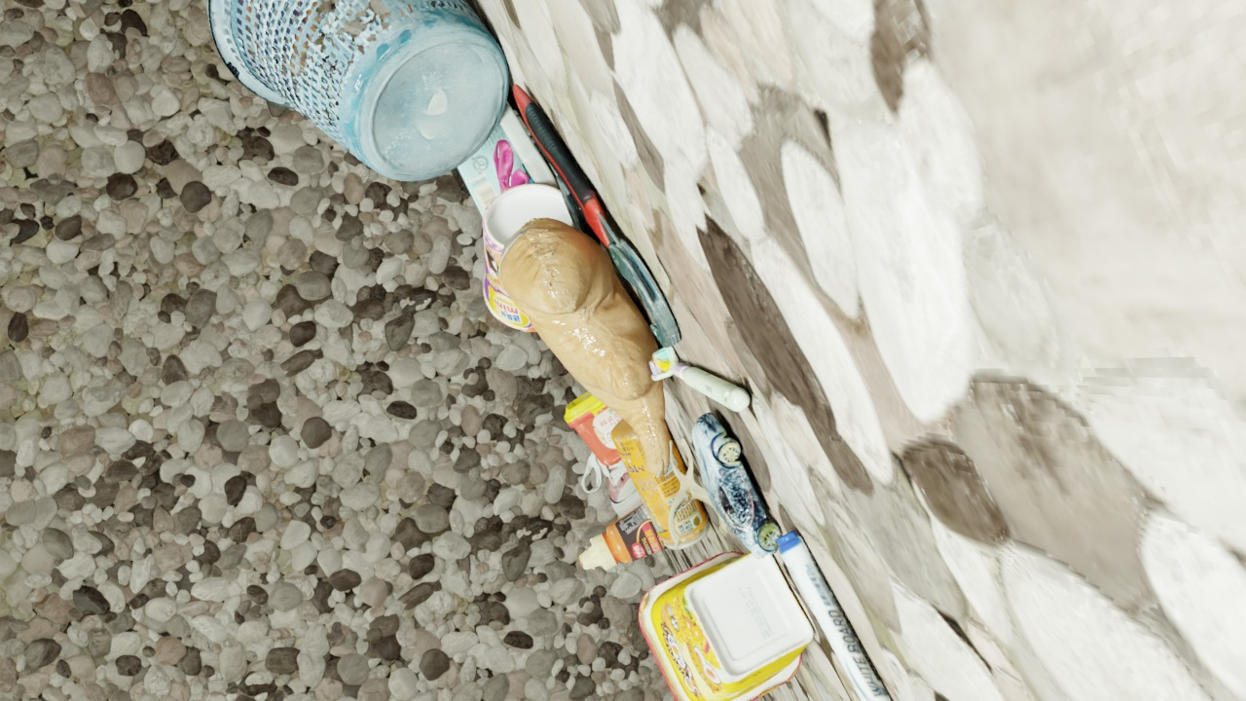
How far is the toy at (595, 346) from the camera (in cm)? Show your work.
Opposite edges: (508, 243), (670, 456)
True size across the view ≈ 21.1 cm
Apparent size = √((670 − 508)² + (456 − 243)²) = 268 px
Focal length ≈ 890 px
Distance = focal length × true size ÷ apparent size = 890 × 21.1 ÷ 268 = 70.1 cm
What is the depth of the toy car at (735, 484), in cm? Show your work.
Opposite edges: (699, 417), (764, 555)
True size across the view ≈ 10.3 cm
Apparent size = √((764 − 699)² + (555 − 417)²) = 153 px
Distance = focal length × true size ÷ apparent size = 890 × 10.3 ÷ 153 = 59.9 cm
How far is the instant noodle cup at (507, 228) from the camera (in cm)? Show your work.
Opposite edges: (546, 184), (497, 320)
True size across the view ≈ 13.1 cm
Apparent size = √((546 − 497)² + (320 − 184)²) = 145 px
Distance = focal length × true size ÷ apparent size = 890 × 13.1 ÷ 145 = 80.4 cm
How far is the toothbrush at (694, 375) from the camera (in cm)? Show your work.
Opposite edges: (649, 361), (751, 401)
True size across the view ≈ 6.9 cm
Apparent size = √((751 − 649)² + (401 − 361)²) = 110 px
Distance = focal length × true size ÷ apparent size = 890 × 6.9 ÷ 110 = 55.8 cm
